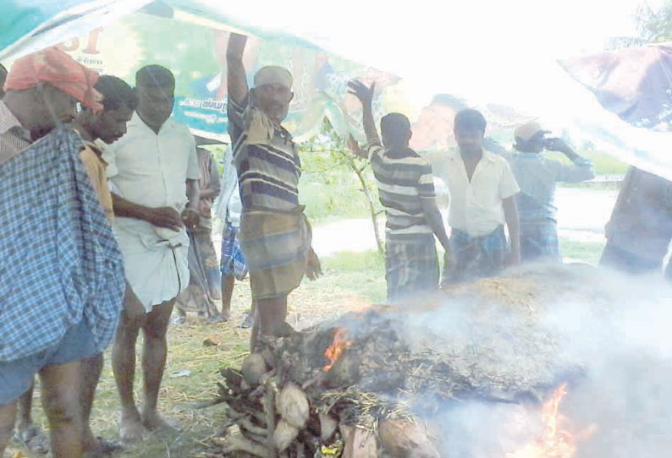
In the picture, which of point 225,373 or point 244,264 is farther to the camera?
point 244,264

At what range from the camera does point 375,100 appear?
5238 mm

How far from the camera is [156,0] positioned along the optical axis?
8.31 ft

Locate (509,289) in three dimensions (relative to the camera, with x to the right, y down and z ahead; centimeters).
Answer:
(105, 37, 382)

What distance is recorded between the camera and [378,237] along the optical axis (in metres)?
9.33

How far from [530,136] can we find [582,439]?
2961 mm

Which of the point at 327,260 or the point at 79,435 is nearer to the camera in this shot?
the point at 79,435

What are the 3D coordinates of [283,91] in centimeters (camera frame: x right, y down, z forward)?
(-36, -94, 429)

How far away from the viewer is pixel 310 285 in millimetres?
8531

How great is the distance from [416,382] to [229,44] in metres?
2.43

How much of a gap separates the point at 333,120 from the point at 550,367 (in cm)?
331

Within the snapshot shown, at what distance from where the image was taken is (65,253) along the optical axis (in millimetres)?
2693

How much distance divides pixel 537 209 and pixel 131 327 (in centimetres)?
342

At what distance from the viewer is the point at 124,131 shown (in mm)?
3549

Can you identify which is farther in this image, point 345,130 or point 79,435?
point 345,130

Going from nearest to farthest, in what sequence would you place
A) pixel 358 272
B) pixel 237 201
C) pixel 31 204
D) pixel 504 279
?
1. pixel 31 204
2. pixel 504 279
3. pixel 237 201
4. pixel 358 272

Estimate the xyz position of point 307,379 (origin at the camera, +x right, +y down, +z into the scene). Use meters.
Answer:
(-0.14, 0.74, 3.09)

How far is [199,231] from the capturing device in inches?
270

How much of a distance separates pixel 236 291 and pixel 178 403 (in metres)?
3.78

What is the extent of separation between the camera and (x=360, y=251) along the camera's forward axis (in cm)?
1009

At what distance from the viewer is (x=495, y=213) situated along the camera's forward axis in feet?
16.7

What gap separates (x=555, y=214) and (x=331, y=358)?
3089 millimetres

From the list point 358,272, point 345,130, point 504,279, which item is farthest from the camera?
point 358,272
